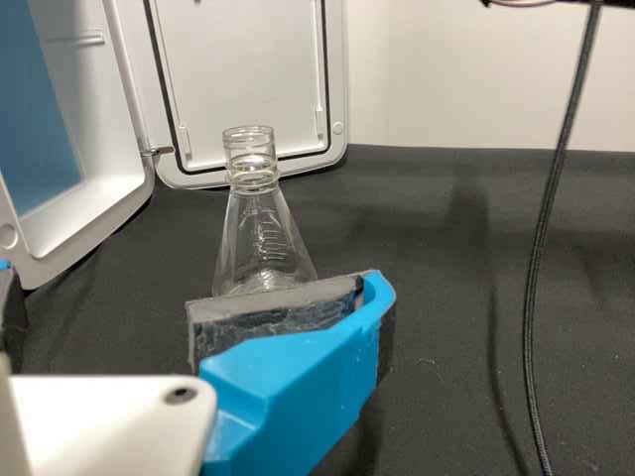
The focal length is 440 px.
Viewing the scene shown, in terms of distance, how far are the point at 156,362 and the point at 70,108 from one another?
0.368 m

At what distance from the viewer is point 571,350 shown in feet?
0.922

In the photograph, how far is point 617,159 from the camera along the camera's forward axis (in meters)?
0.598

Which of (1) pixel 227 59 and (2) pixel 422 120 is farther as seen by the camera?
(2) pixel 422 120

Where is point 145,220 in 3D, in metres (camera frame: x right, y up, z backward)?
(-0.191, 0.021, -0.502)

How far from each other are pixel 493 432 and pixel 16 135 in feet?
1.625

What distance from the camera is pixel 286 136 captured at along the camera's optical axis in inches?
23.85

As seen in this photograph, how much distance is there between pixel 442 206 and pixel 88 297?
359mm

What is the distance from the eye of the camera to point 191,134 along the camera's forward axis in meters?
0.559

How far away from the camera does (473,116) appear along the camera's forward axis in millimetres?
665

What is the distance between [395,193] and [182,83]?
28.7cm

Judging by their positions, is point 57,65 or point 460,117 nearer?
point 57,65

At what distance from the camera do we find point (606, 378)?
0.259 metres

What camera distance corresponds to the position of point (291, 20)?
555 millimetres

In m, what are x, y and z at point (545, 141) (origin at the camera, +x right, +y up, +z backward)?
(0.331, 0.141, -0.646)

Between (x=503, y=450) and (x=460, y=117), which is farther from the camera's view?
(x=460, y=117)

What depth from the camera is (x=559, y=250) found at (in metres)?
0.393

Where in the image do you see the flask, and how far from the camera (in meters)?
[260, 228], 0.299 meters
